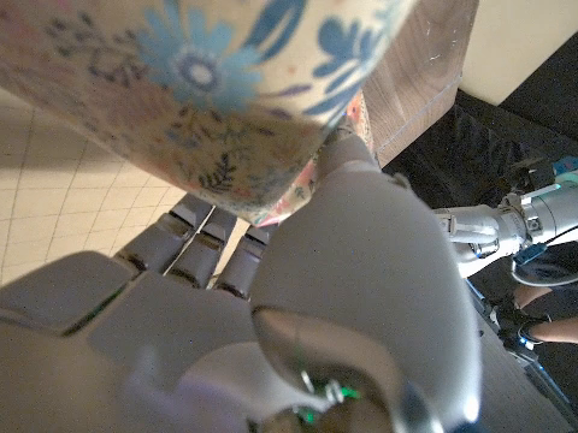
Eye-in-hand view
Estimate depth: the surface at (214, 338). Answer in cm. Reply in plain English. Close to 5.8 centimeters.
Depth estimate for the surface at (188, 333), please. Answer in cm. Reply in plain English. It's about 5.7 centimeters away.
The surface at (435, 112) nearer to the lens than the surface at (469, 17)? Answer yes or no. no
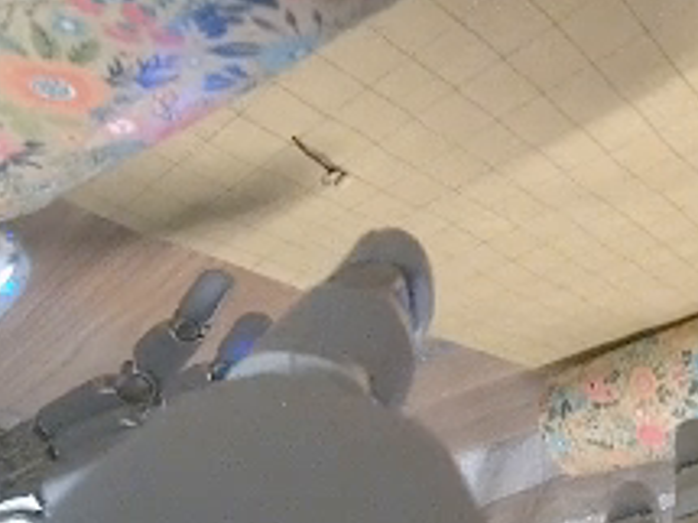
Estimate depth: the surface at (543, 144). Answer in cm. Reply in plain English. Close to 29.8 centimeters.
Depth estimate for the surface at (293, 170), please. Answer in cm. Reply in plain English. It's about 33.6 centimeters away.
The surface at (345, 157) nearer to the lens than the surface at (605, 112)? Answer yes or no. no
